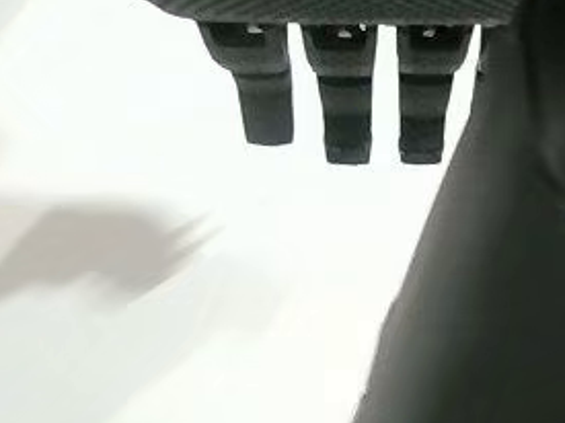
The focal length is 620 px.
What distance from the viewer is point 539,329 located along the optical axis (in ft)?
0.183

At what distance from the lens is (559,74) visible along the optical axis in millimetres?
50

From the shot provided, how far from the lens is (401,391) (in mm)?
71

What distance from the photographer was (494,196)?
5.6cm

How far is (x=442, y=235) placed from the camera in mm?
65

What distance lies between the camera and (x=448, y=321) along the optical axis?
62 millimetres
